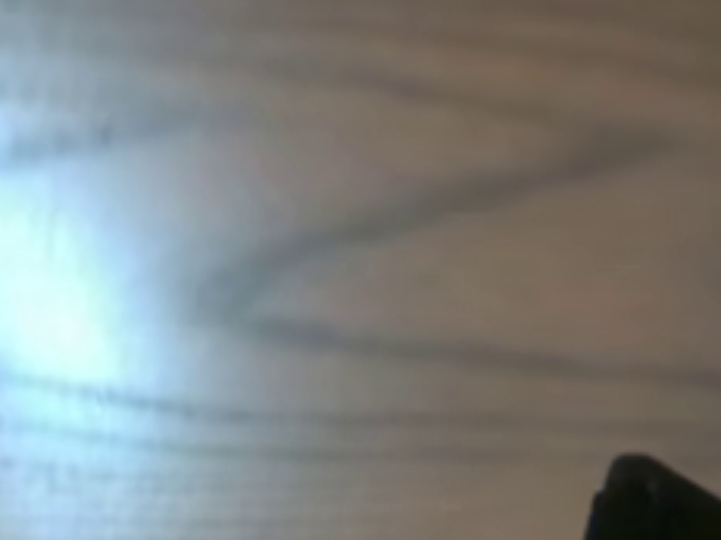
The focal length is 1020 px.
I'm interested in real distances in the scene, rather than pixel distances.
[INFO] point [650, 39] → point [226, 132] length: 9.6 centimeters
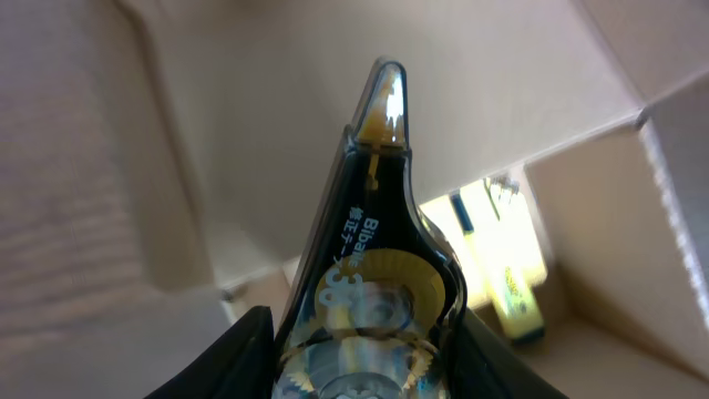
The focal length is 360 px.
[INFO] point [452, 202] → point [661, 156] length: 10.2 centimeters
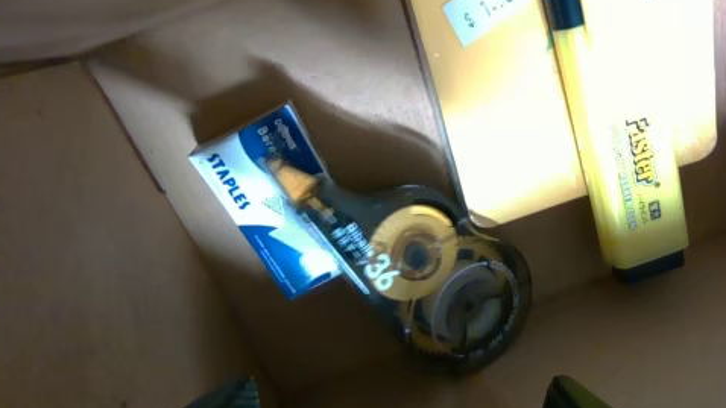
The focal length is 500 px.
[INFO] point [321, 170] → point [5, 179] length: 7.2 centimeters
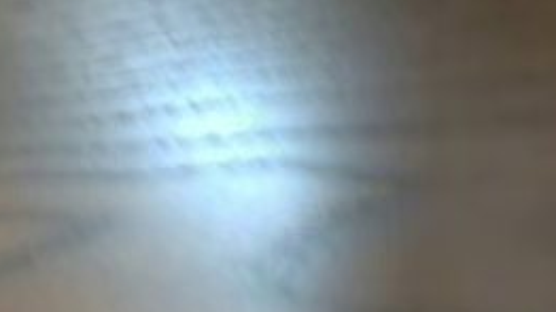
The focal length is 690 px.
[INFO] point [230, 139] → point [217, 151] length: 0.6 centimeters
